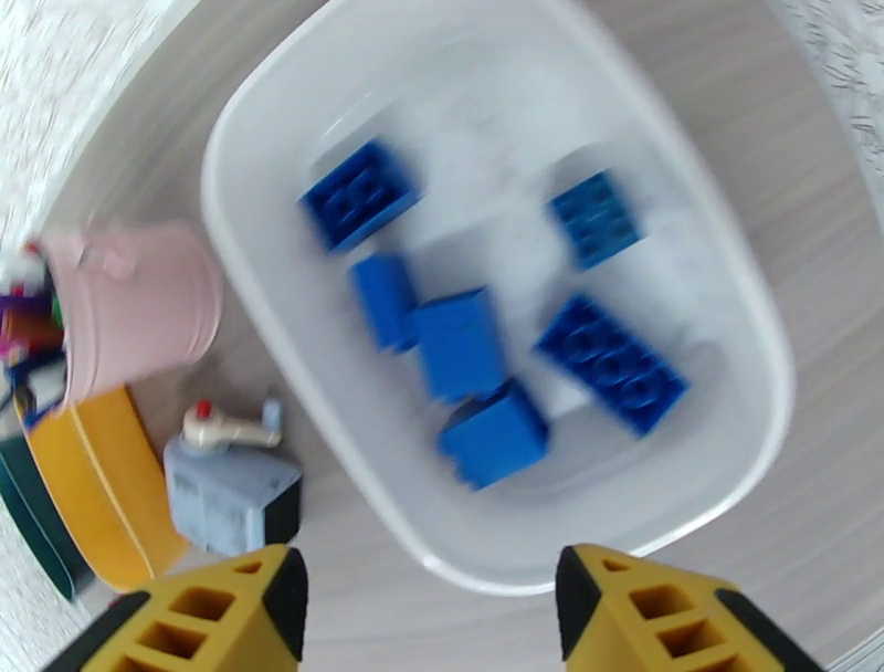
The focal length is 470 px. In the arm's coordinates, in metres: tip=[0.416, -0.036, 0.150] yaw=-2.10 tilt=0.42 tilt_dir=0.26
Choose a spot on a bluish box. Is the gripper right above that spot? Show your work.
Bluish box: at (495, 434)
Spot straight below the gripper: (521, 416)
Error right in the image ≈ -0.011 m
Error up in the image ≈ -0.009 m
Image right, in the arm's axes = (cos(yaw), sin(yaw)) = (cos(-2.10), sin(-2.10)) = (-0.505, -0.863)
Image up, in the arm's axes = (-sin(yaw), cos(yaw)) = (0.863, -0.505)
Move = error right · image right + error up · image up = -0.011 · (-0.505, -0.863) + (-0.009) · (0.863, -0.505) = (-0.002, 0.014) m
Target = tip + move = (0.416, -0.036) + (-0.002, 0.014) = (0.414, -0.022) m
Length of the move = √((-0.002)² + 0.014²) = 0.014 m
Lined up (within 0.02 m)? 0.014 < 0.02, so yes
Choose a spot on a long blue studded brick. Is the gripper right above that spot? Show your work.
Long blue studded brick: at (585, 339)
Spot straight below the gripper: (521, 416)
Error right in the image ≈ 0.024 m
Error up in the image ≈ 0.031 m
Image right, in the arm's axes = (cos(yaw), sin(yaw)) = (cos(-2.10), sin(-2.10)) = (-0.505, -0.863)
Image up, in the arm's axes = (-sin(yaw), cos(yaw)) = (0.863, -0.505)
Move = error right · image right + error up · image up = 0.024 · (-0.505, -0.863) + 0.031 · (0.863, -0.505) = (0.015, -0.036) m
Target = tip + move = (0.416, -0.036) + (0.015, -0.036) = (0.431, -0.072) m
Length of the move = √(0.015² + (-0.036)²) = 0.039 m
Lined up (within 0.02 m)? 0.039 ≥ 0.02, so no
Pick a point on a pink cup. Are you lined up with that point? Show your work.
Pink cup: at (139, 290)
Spot straight below the gripper: (521, 416)
Error right in the image ≈ -0.178 m
Error up in the image ≈ 0.056 m
Image right, in the arm's axes = (cos(yaw), sin(yaw)) = (cos(-2.10), sin(-2.10)) = (-0.505, -0.863)
Image up, in the arm's axes = (-sin(yaw), cos(yaw)) = (0.863, -0.505)
Move = error right · image right + error up · image up = -0.178 · (-0.505, -0.863) + 0.056 · (0.863, -0.505) = (0.138, 0.125) m
Target = tip + move = (0.416, -0.036) + (0.138, 0.125) = (0.554, 0.089) m
Length of the move = √(0.138² + 0.125²) = 0.186 m
Lined up (within 0.02 m)? 0.186 ≥ 0.02, so no
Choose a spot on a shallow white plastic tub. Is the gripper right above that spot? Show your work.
Shallow white plastic tub: at (517, 98)
Spot straight below the gripper: (521, 416)
Error right in the image ≈ -0.004 m
Error up in the image ≈ 0.136 m
Image right, in the arm's axes = (cos(yaw), sin(yaw)) = (cos(-2.10), sin(-2.10)) = (-0.505, -0.863)
Image up, in the arm's axes = (-sin(yaw), cos(yaw)) = (0.863, -0.505)
Move = error right · image right + error up · image up = -0.004 · (-0.505, -0.863) + 0.136 · (0.863, -0.505) = (0.119, -0.065) m
Target = tip + move = (0.416, -0.036) + (0.119, -0.065) = (0.535, -0.101) m
Length of the move = √(0.119² + (-0.065)²) = 0.136 m
Lined up (within 0.02 m)? 0.136 ≥ 0.02, so no
